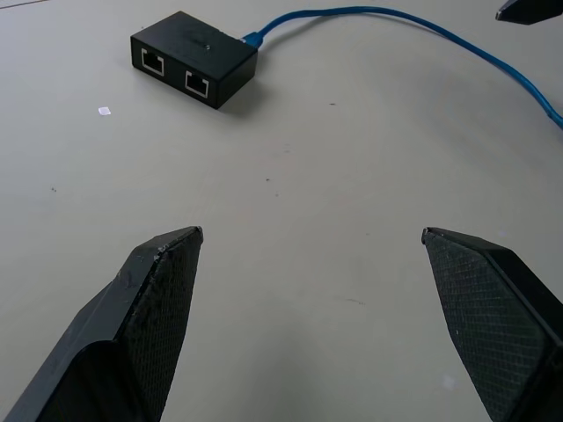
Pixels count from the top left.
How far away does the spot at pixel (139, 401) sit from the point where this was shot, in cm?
6
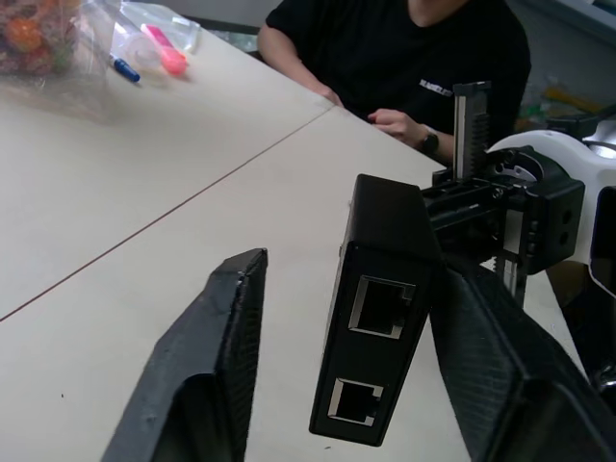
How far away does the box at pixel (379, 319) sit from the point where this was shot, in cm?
9
